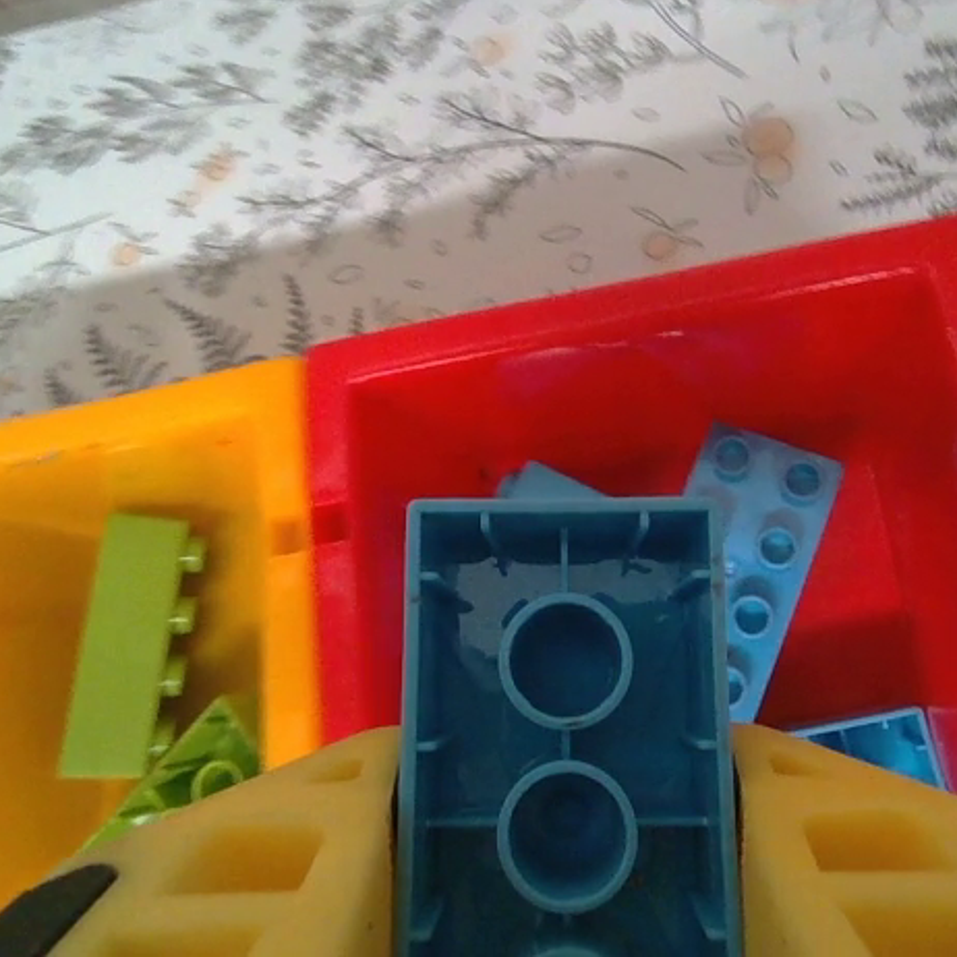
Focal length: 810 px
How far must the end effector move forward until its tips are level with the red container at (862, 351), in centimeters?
About 7.8 cm.
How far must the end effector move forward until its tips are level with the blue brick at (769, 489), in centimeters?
About 9.0 cm.
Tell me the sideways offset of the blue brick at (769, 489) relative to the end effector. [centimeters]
Right: 4.8 cm.
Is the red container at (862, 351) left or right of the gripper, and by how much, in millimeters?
Right: 59 mm.
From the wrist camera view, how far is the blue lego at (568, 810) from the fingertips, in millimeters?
About 15 mm.
